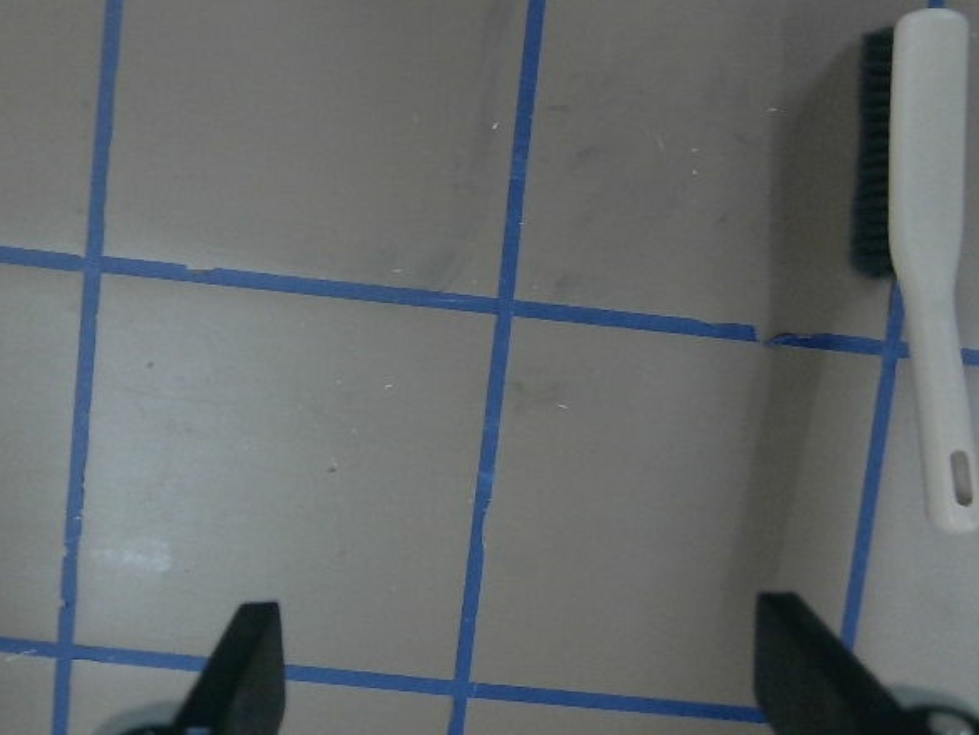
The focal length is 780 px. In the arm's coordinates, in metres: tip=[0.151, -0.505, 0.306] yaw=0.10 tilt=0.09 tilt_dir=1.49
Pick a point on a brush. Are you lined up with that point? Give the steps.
Brush: pixel (914, 66)
Going straight down, the gripper lands at: (472, 425)
Error right in the picture ≈ 0.237 m
Error up in the picture ≈ 0.191 m
Picture right, in the arm's axes = (cos(yaw), sin(yaw)) = (cos(0.10), sin(0.10)) = (0.995, 0.100)
Picture up, in the arm's axes = (-sin(yaw), cos(yaw)) = (-0.100, 0.995)
Move = error right × picture right + error up × picture up = 0.237 × (0.995, 0.100) + 0.191 × (-0.100, 0.995) = (0.217, 0.214) m
New position = tip + move = (0.151, -0.505) + (0.217, 0.214) = (0.368, -0.291) m
Distance to move = √(0.217² + 0.214²) = 0.305 m
Lined up (within 0.02 m)? 0.305 ≥ 0.02, so no
